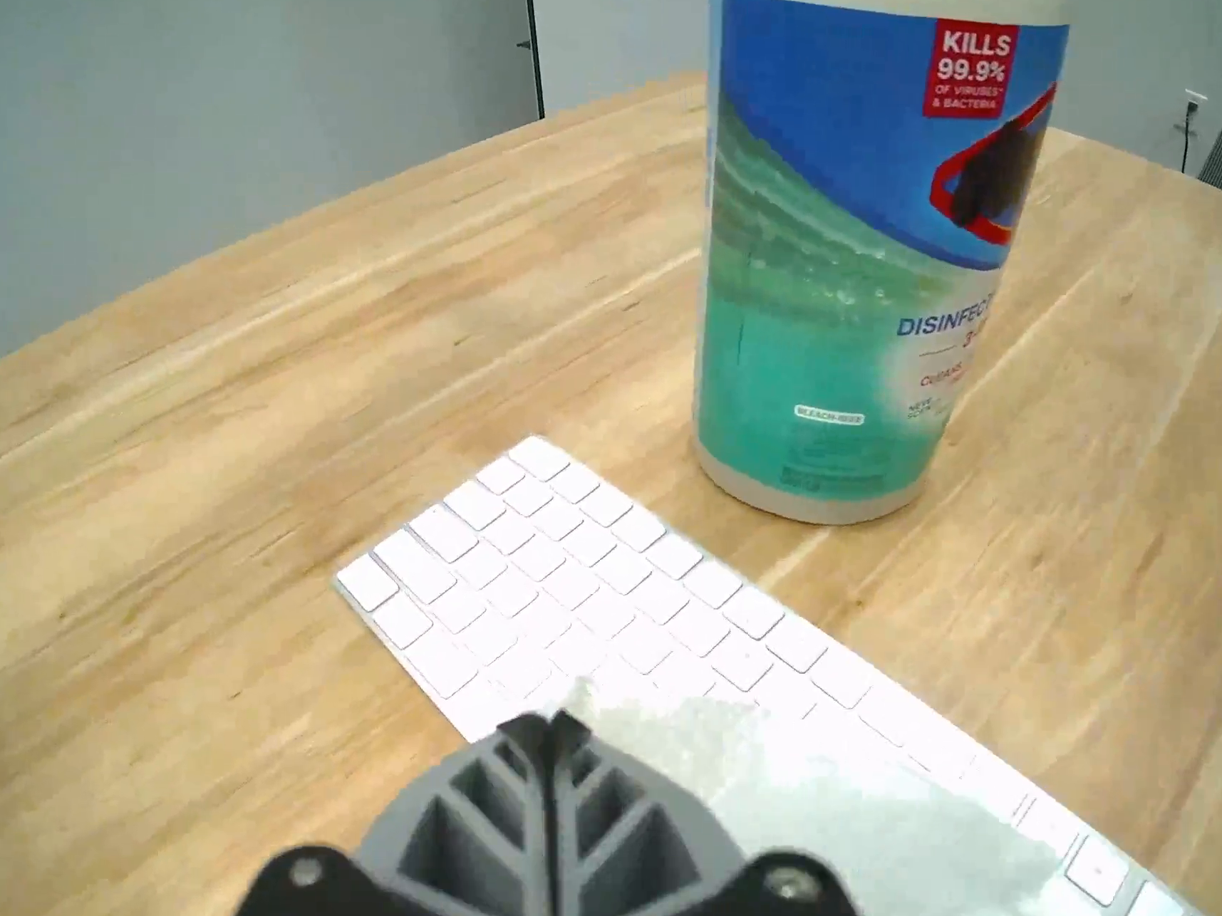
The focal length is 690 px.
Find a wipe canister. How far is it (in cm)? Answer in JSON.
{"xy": [886, 47], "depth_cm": 15.1}
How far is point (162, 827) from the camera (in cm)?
22.2
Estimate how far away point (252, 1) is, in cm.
134.7
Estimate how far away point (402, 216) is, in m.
0.53
